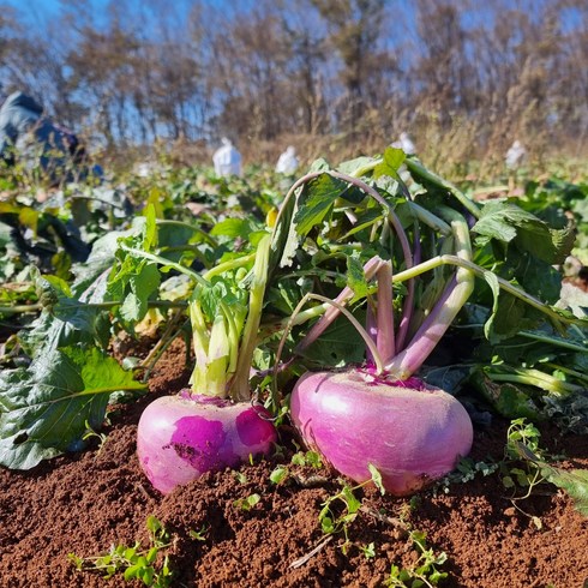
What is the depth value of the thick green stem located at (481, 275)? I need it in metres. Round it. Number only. 0.76
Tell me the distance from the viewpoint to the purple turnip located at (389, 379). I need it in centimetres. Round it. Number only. 73
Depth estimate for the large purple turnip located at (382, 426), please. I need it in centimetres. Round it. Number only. 69
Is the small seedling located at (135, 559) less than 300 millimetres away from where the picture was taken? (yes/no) No
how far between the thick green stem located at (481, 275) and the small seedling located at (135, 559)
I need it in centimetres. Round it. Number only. 35
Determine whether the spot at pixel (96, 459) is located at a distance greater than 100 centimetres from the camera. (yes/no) No
